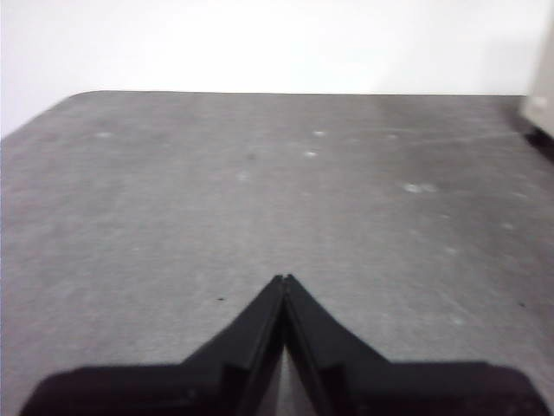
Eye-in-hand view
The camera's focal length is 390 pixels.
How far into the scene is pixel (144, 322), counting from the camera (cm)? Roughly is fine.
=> Maybe 28 centimeters.
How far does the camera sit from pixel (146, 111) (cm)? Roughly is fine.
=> Roughly 64 centimeters from the viewpoint.
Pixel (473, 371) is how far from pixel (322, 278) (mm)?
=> Just about 261 millimeters.
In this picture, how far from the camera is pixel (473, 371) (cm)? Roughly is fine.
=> Around 6 centimeters.
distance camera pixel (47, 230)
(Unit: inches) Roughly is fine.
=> Roughly 14 inches from the viewpoint.
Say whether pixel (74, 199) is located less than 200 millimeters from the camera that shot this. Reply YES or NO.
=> NO
